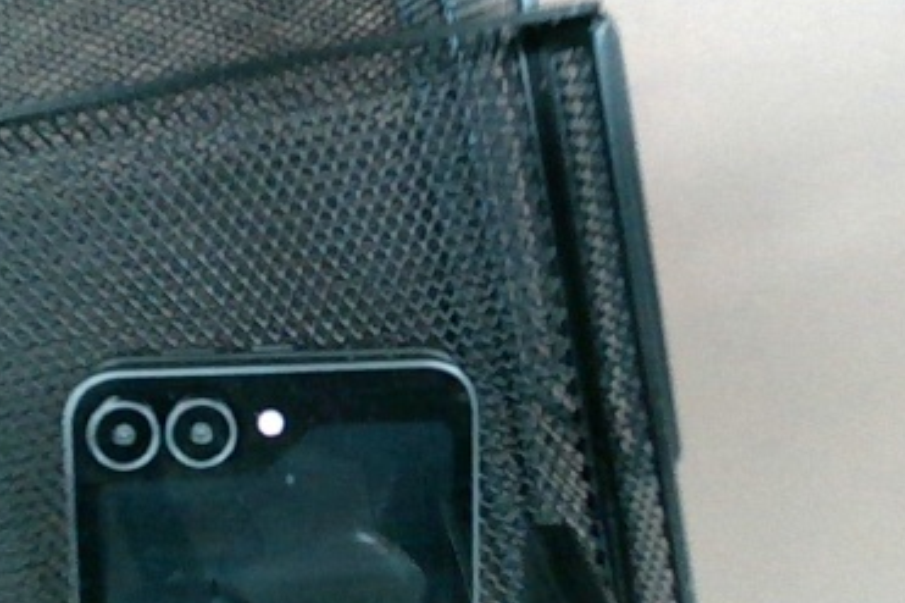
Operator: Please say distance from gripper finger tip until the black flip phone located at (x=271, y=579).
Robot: around 8 mm
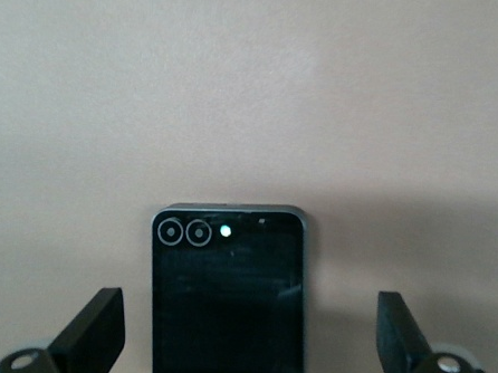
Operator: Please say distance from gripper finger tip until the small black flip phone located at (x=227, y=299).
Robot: around 35 mm
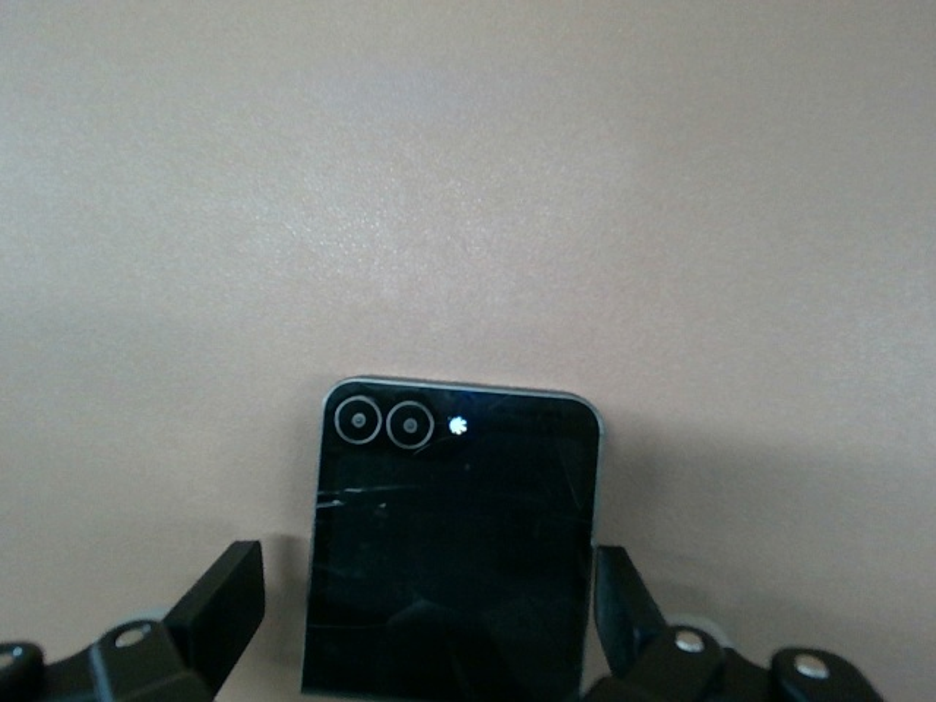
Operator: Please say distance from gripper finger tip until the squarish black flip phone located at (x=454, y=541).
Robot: around 25 mm
